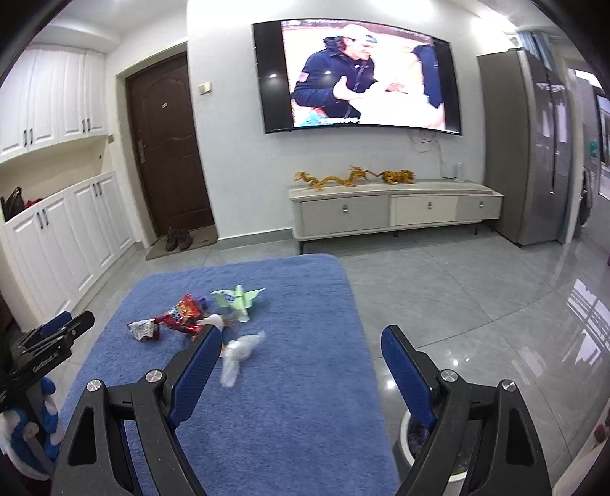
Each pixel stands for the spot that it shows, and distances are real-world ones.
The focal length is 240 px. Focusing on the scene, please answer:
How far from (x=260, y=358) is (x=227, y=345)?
0.054 metres

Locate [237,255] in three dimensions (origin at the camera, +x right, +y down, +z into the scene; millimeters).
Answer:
(-470, -77, 1699)

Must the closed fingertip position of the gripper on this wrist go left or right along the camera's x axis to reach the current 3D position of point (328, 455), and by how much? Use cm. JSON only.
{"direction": "right", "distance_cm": 2.9}

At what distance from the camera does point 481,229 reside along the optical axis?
5.504 feet

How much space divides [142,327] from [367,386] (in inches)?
16.16

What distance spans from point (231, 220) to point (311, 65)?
1279 mm

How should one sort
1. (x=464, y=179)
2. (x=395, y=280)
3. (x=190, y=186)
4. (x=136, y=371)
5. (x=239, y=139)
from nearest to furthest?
(x=136, y=371) → (x=395, y=280) → (x=239, y=139) → (x=464, y=179) → (x=190, y=186)

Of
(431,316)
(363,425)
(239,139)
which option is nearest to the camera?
(363,425)

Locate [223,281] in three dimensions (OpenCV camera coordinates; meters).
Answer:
(-0.182, 0.037, 0.533)

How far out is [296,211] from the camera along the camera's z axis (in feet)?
4.595

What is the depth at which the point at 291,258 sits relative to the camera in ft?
1.927

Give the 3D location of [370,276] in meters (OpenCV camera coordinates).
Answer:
(0.388, 0.062, 1.287)

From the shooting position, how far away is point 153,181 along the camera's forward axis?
1.998 meters

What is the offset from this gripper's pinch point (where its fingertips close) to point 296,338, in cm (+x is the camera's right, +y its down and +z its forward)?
(-0.9, 8.2, 23.8)

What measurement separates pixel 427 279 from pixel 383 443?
1177 millimetres

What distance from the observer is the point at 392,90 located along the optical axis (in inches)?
47.18

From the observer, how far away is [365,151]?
1.483 m

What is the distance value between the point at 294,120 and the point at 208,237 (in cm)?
130.4

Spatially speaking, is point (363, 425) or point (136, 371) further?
point (136, 371)

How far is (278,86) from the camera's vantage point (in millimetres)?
1162

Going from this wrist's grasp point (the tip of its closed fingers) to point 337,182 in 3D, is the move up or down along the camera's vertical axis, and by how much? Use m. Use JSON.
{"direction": "up", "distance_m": 0.597}

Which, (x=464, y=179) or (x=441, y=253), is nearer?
(x=441, y=253)

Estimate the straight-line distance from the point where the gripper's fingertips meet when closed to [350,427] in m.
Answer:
0.195

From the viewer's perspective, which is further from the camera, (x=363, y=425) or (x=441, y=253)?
(x=441, y=253)

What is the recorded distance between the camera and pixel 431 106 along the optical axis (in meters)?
1.245

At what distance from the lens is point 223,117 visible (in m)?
1.308

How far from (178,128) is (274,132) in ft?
3.978
